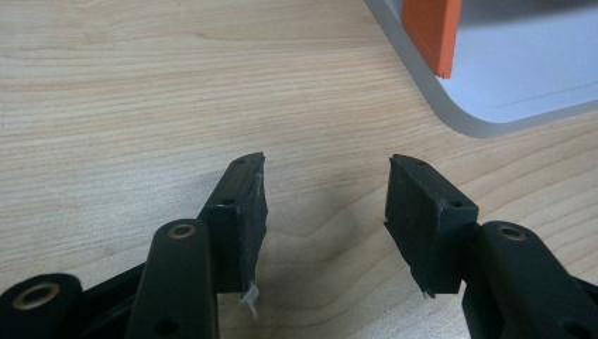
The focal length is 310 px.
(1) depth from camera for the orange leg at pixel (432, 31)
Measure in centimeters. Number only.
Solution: 13.9
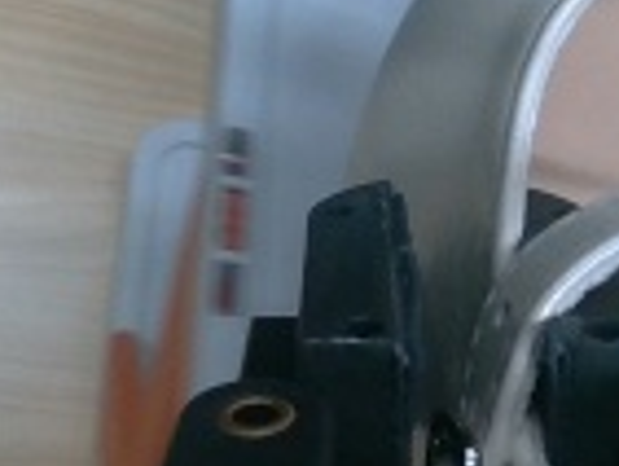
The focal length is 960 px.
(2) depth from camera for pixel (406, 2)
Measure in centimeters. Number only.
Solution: 20.3
